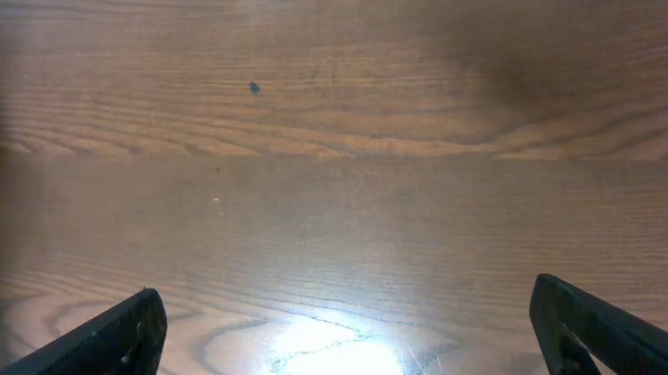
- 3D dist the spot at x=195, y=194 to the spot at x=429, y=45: 31.4 cm
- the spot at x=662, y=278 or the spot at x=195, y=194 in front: The spot at x=662, y=278
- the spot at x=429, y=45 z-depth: 38.5 cm
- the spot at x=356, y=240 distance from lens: 38.0 cm
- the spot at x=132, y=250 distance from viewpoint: 44.2 cm
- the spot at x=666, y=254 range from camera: 31.5 cm
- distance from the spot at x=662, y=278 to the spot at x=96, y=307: 59.5 cm
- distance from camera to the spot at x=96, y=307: 44.5 cm
